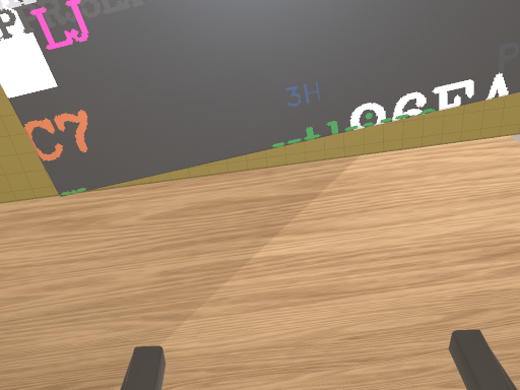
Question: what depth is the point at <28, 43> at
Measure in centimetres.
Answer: 11.3 cm.

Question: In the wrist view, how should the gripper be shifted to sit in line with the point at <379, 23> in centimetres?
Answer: 1.8 cm to the right, 6.8 cm up.

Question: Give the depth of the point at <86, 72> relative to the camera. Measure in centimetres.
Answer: 11.7 cm.

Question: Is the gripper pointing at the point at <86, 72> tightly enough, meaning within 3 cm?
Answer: Nope.

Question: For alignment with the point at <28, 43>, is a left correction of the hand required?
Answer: Yep.

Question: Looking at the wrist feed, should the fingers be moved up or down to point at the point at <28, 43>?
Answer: Up.

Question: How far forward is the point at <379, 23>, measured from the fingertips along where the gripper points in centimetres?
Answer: 3.6 cm.

